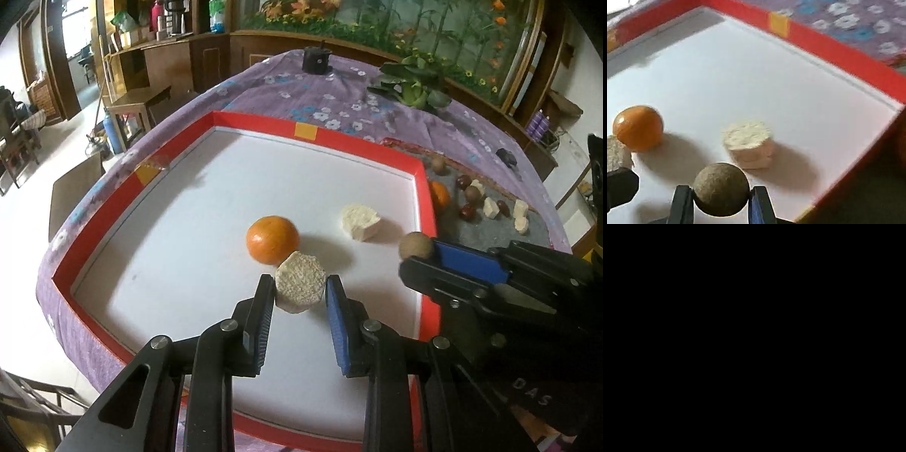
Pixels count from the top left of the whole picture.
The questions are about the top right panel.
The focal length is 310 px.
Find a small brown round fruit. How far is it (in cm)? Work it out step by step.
Location: (721, 189)
Endpoints: (692, 189), (750, 189)
Size in pixels = 750 - 692 = 58 px
Physical size ≈ 2.2 cm
Distance from the camera = focal length · physical size / size in pixels = 310 · 2.2 / 58 = 11.8 cm
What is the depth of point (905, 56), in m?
0.227
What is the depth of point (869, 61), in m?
0.197
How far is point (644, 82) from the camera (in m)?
0.265
